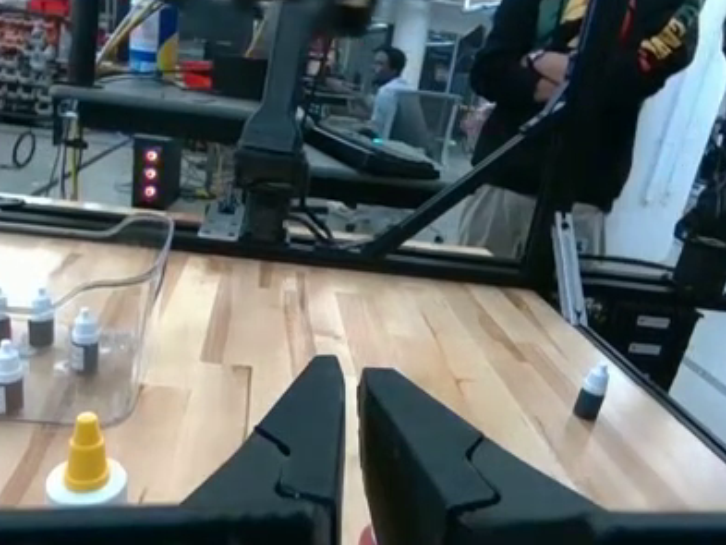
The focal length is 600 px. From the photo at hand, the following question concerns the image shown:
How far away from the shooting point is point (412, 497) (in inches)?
2.76

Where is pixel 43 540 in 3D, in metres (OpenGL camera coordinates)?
(-0.019, -0.016, -0.033)

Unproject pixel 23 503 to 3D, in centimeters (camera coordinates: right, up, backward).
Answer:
(-15.8, -10.8, -26.0)

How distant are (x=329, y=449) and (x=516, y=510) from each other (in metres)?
0.02

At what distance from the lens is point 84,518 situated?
0.03m

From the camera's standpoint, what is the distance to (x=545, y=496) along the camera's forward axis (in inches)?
2.44

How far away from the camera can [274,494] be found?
5.7 centimetres

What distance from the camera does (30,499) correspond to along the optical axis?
0.26 m

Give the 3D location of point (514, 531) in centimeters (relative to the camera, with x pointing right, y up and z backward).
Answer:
(1.2, -2.1, -4.9)

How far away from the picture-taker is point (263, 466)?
0.06 m

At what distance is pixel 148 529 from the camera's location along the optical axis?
0.03 metres

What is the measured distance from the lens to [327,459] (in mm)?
66

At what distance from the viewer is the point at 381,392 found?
0.09 m
